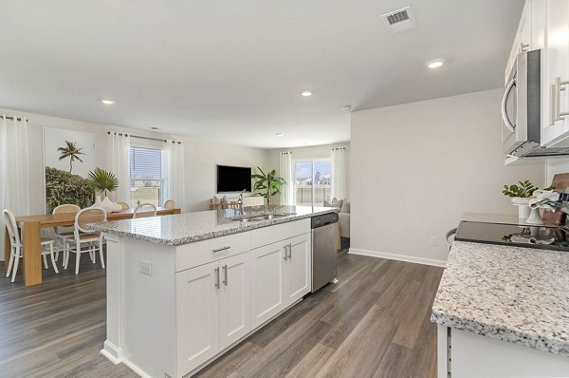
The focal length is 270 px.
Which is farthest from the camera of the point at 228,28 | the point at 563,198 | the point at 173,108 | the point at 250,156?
the point at 250,156

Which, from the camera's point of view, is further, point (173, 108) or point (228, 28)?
point (173, 108)

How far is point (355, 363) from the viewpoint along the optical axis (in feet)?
5.94

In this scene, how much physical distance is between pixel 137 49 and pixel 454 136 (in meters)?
3.89

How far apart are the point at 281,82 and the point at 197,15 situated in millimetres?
1385

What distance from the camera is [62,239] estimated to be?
14.6 ft

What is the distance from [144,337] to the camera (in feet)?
5.59

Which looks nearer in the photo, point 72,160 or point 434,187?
point 434,187

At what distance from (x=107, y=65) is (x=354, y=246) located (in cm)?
406

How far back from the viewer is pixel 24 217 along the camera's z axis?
3.69 m

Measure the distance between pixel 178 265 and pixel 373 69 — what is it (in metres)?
2.64

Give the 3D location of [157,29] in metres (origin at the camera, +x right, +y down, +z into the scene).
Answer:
(-0.99, -1.24, 2.12)

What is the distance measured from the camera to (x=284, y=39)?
2.28 meters

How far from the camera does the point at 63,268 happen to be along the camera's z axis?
390cm

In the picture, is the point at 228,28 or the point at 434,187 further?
the point at 434,187

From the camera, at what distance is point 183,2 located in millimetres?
1811

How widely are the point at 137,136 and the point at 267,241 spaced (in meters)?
5.00

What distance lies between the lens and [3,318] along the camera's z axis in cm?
239

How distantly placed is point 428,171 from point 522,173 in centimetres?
102

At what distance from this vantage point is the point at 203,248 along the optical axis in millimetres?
1682

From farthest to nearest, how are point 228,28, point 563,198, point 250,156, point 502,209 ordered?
point 250,156 → point 502,209 → point 228,28 → point 563,198

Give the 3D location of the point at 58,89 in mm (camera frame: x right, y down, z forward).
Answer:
(-2806, -1230, 3383)

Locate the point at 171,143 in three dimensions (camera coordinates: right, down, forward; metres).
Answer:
(-2.67, -1.06, 6.43)
